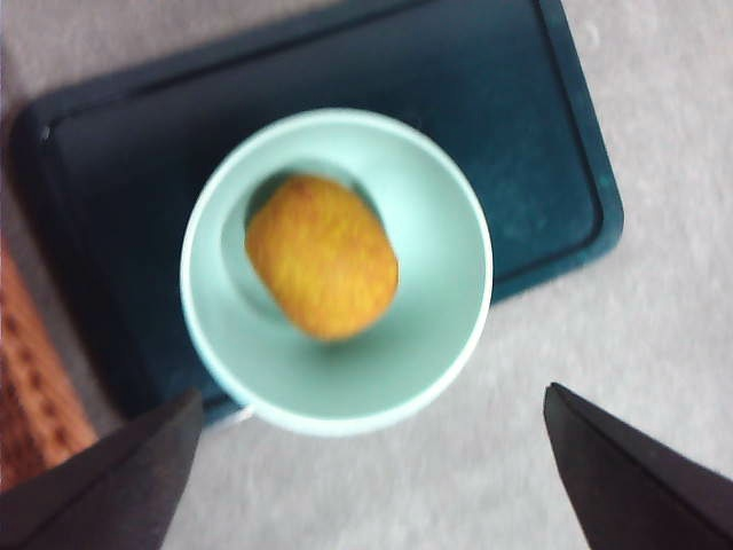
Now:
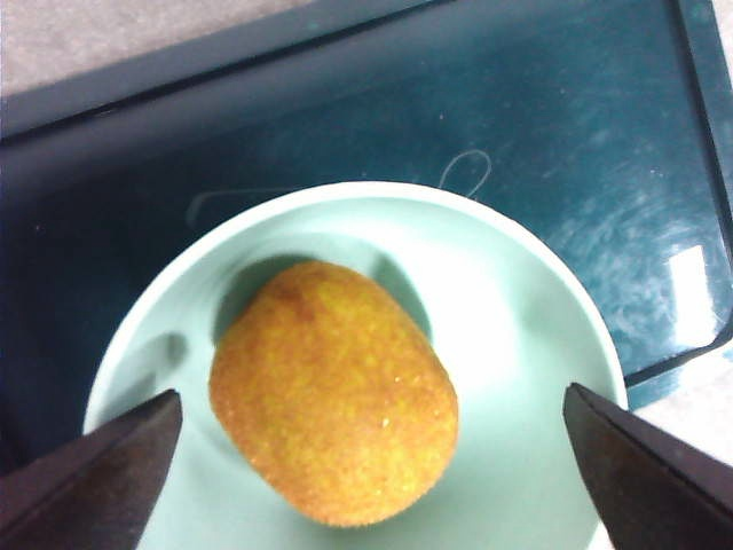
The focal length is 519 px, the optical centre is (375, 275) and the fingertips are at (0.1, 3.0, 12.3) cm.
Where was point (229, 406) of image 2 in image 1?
[261, 250]
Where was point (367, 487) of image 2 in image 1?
[341, 303]
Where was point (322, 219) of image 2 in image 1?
[314, 142]
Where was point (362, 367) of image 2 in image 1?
[339, 228]
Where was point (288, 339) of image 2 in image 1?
[296, 210]
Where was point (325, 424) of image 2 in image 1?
[318, 260]
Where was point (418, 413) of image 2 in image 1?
[373, 259]
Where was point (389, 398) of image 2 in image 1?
[356, 248]
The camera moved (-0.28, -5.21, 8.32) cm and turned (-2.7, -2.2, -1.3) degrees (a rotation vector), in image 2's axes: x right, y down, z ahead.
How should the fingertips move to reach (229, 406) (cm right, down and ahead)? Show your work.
Match in image 1: (261, 250)
Lens distortion: small
With the camera's turn undone = (261, 250) rotated by (2.7, 2.2, 1.3) degrees = (282, 223)
Parallax in y = 223 - 406 = -183 px
Pixels from centre = 223 - 275 = -52 px
Depth = (focal length * move down - pixels from centre * move ahead) / parallax = (519 * (-5.21) - (-52) * 8.32) / (-183) = (-2703.99 - (-432.64)) / (-183) = -2271.35 / (-183) = 12.4 cm
Right of the camera = (x - centre x) * depth / focal length = (229 - 375) * 12.4 / 519 = -3.5 cm
Down from the camera = (y - centre y) * depth / focal length = (406 - 275) * 12.4 / 519 = 3.1 cm
Offset = (right, down, depth) - fingertips = (-3.5, 3.1, 12.4) - (0.1, 3.0, 12.3) = (-3.6, 0.1, 0.1) cm
Is that point where the fingertips would close? maybe
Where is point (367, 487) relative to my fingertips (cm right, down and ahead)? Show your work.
Match in image 1: (341, 303)
Lens distortion: small
With the camera's turn undone = (341, 303) rotated by (2.7, 2.2, 1.3) degrees = (361, 278)
Parallax in y = 278 - 487 = -209 px
Pixels from centre = 278 - 275 = 3 px
Depth = (focal length * move down - pixels from centre * move ahead) / parallax = (519 * (-5.21) - 3 * 8.32) / (-209) = (-2703.99 - 24.96) / (-209) = -2728.95 / (-209) = 13.1 cm
Right of the camera = (x - centre x) * depth / focal length = (367 - 375) * 13.1 / 519 = -0.2 cm
Down from the camera = (y - centre y) * depth / focal length = (487 - 275) * 13.1 / 519 = 5.4 cm
Offset = (right, down, depth) - fingertips = (-0.2, 5.4, 13.1) - (0.1, 3.0, 12.3) = (-0.3, 2.4, 0.8) cm
Is that point where the fingertips would close? no
